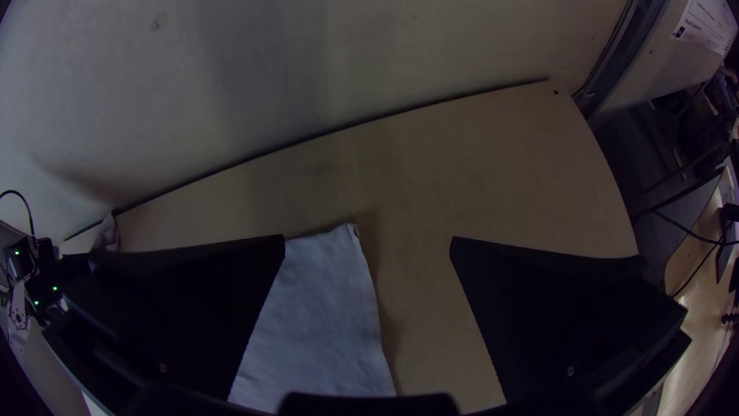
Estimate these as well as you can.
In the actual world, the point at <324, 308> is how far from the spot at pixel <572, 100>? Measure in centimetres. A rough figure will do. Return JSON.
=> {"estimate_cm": 36}
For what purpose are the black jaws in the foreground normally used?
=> They are normally used to grasp and hold objects.
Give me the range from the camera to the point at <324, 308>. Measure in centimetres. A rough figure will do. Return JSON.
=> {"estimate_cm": 21}
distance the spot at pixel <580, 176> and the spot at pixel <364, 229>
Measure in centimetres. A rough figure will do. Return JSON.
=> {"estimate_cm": 23}
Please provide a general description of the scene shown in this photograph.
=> A gripper with two black jaws is positioned above a light tan work surface on which a pale piece of cloth lies. A plain, light-coloured wall or panel runs along the top, and dark equipment and cables are visible towards the right edge. Small green lights glow on a device at the left edge.
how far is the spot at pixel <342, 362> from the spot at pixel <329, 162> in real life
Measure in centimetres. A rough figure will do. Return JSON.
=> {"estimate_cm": 19}
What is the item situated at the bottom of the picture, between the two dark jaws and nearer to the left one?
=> A piece of pale fabric
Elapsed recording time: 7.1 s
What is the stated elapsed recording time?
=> 7.1 s
